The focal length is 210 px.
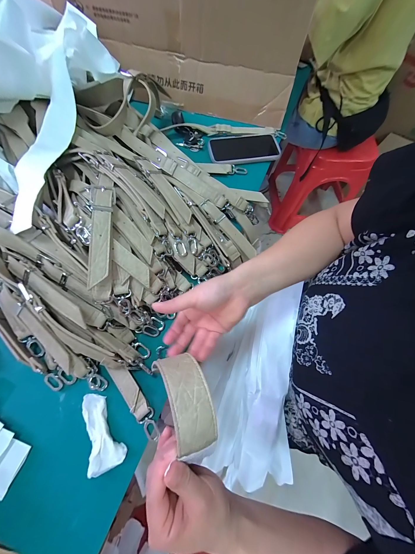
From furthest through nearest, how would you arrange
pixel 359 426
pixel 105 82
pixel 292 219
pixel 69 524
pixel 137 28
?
pixel 292 219 → pixel 137 28 → pixel 105 82 → pixel 69 524 → pixel 359 426

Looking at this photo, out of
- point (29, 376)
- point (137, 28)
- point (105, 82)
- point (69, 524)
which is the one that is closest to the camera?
point (69, 524)

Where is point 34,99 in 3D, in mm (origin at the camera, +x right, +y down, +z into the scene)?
(-341, -352, 416)

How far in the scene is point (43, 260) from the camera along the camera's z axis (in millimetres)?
321

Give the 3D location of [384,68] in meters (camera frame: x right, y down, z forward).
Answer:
(0.522, -0.613, 0.576)

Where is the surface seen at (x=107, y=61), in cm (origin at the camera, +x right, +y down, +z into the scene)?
(-21.6, -46.9, 44.6)

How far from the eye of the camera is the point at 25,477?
0.300 m

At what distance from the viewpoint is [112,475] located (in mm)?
300

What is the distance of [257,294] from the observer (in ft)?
0.927

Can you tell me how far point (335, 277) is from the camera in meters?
0.251

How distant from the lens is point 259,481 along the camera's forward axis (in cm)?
43.2

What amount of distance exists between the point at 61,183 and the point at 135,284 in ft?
0.694

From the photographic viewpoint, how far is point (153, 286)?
0.324 metres

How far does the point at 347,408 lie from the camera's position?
203 millimetres

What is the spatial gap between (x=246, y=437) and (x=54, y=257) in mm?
457

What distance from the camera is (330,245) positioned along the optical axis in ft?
0.981

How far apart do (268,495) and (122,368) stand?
2.489 feet

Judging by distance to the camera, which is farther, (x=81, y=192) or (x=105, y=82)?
(x=105, y=82)

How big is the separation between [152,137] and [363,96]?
28.02 inches

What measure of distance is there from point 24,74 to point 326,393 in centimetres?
69.5

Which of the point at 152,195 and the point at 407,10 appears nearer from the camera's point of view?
the point at 152,195

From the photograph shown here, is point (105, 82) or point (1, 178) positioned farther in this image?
point (105, 82)

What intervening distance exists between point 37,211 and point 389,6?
2.711 feet
